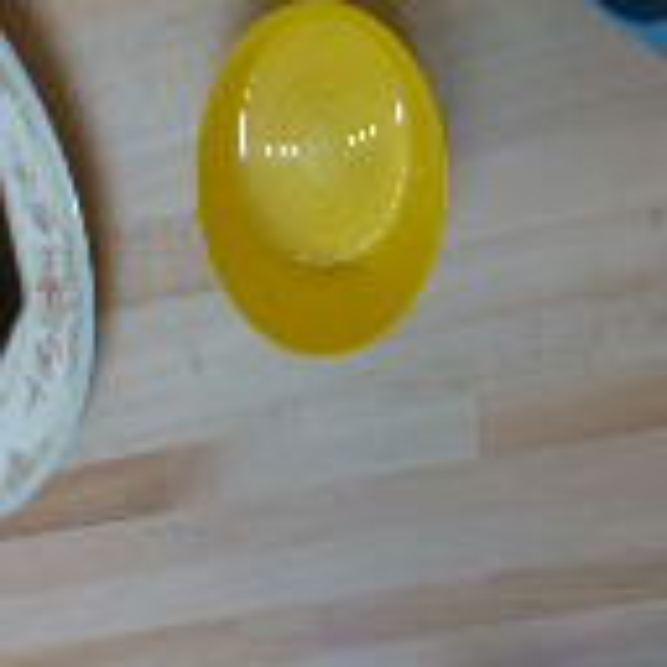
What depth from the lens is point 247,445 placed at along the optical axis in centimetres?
40.2

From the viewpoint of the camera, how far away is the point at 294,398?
0.390m

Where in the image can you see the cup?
(643, 13)

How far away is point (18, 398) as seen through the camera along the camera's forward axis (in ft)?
1.274

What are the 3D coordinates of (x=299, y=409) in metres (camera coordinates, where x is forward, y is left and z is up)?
(0.392, 0.021, -0.035)

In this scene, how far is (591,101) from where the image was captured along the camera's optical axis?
0.328m

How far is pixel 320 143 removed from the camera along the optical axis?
33.9 cm

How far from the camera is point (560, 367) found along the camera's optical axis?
1.250 ft

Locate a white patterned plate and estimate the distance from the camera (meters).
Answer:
(33, 289), 0.367 meters

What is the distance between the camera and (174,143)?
0.341 metres

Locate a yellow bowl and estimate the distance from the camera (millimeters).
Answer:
[320,179], 345 millimeters

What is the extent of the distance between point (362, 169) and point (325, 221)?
0.029 meters

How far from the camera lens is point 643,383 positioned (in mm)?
385

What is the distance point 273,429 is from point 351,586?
0.344 ft

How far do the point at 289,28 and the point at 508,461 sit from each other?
232mm

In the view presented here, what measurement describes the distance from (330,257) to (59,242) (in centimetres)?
14.7

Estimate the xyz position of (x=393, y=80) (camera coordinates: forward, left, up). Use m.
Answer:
(0.327, -0.030, 0.095)
